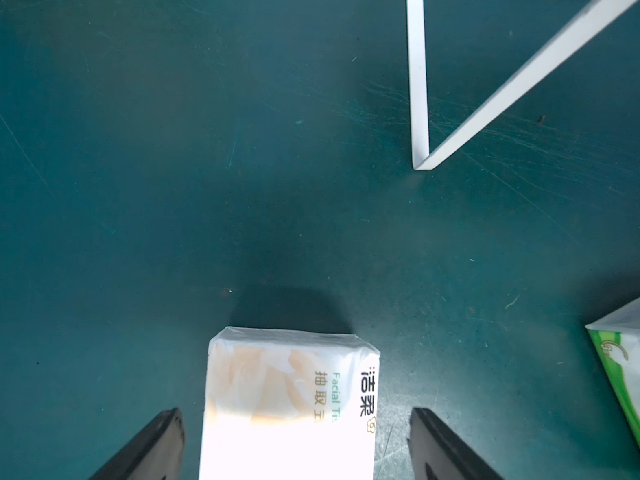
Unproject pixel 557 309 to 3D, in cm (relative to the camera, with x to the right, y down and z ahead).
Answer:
(16.4, 4.6, 20.4)

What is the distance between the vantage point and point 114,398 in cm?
16.0

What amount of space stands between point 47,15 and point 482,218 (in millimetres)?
325

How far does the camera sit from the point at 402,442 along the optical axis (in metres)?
0.18

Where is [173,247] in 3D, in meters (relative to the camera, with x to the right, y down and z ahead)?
(-0.097, 0.005, 0.173)

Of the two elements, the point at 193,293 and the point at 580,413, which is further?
the point at 580,413

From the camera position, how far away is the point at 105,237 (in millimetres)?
167

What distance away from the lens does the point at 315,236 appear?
186 mm

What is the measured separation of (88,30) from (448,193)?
26.8 centimetres

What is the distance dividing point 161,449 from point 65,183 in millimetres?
179

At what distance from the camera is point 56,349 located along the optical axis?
0.16m

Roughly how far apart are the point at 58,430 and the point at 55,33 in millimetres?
245

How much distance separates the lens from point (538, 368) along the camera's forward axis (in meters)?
0.20

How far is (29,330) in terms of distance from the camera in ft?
0.51

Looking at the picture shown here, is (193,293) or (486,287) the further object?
(486,287)

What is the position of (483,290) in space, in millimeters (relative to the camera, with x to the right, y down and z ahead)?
(112, 33, 198)

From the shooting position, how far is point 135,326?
16.5 cm

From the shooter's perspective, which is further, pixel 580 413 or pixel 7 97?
pixel 580 413

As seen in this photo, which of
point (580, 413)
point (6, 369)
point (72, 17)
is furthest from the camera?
point (580, 413)

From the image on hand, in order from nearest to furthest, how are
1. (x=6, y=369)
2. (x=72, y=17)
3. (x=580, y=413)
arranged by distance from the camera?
(x=6, y=369) < (x=72, y=17) < (x=580, y=413)

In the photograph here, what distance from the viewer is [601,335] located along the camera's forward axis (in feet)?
0.64

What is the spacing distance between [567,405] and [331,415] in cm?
18.1

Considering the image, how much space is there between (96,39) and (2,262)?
0.15 metres
